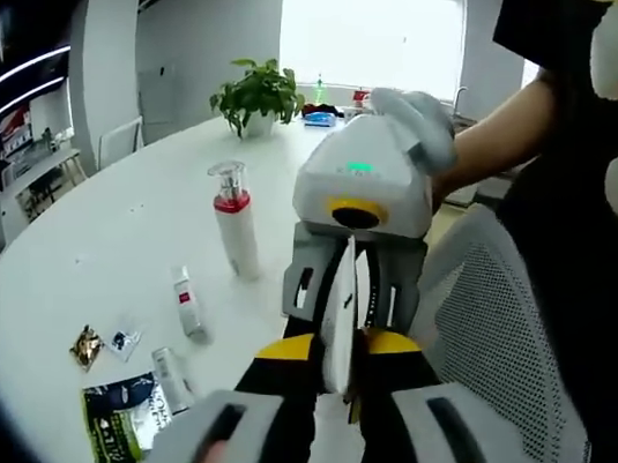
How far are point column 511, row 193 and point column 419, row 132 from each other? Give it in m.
0.202
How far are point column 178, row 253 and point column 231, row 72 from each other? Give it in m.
2.611
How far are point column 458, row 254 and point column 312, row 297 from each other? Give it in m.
0.206
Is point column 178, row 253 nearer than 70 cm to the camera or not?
yes
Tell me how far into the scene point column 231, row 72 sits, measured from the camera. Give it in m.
2.185
